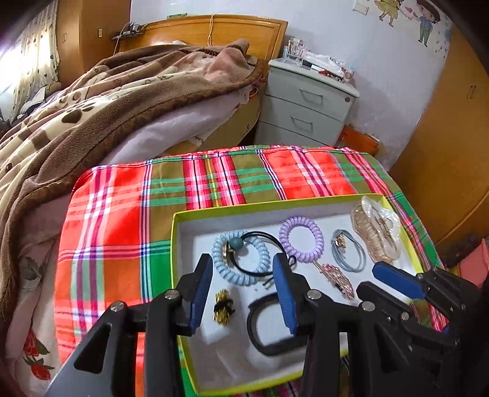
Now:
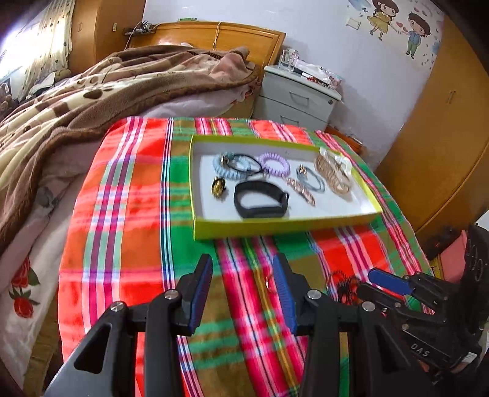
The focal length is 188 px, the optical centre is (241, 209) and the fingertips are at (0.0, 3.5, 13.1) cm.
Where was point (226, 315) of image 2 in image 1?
out of view
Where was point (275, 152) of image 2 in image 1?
[302, 215]
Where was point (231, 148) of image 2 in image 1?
[238, 222]
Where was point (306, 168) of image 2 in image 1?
[344, 233]
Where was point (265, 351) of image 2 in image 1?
out of view
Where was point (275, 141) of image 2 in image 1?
[302, 196]
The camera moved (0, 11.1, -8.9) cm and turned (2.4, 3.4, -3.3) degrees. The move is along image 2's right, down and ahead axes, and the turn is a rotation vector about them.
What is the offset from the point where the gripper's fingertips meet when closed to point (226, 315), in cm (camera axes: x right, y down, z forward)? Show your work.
Same point in image 1: out of view, so can't triangulate
Depth by eye ≈ 14.2 cm
Right of the camera ≈ -1.3 cm
Down from the camera ≈ 9.0 cm
From the fingertips = (right, down, depth) − fingertips = (-1.3, 9.0, 14.2) − (0.0, 3.5, 13.1) = (-1.3, 5.5, 1.1) cm
Between the fingers? no
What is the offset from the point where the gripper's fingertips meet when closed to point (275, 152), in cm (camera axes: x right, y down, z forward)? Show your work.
Same point in image 1: (302, 215)
Lens distortion: small
Corrected for the turn = (302, 215) rotated by (-2.4, -3.4, 3.3) degrees = (289, 226)
Parallax in y = 226 − 152 = 74 px
Pixels from centre = 226 − 209 = 17 px
Depth = (focal length × move down − pixels from centre × move ahead) / parallax = (188 × 11.1 − 17 × (-8.9)) / 74 = (2086.8 − (-151.3)) / 74 = 2238.1 / 74 = 30.2 cm
Right of the camera ≈ 5.7 cm
Down from the camera ≈ -9.7 cm
From the fingertips = (right, down, depth) − fingertips = (5.7, -9.7, 30.2) − (0.0, 3.5, 13.1) = (5.7, -13.2, 17.1) cm
Between the fingers? no
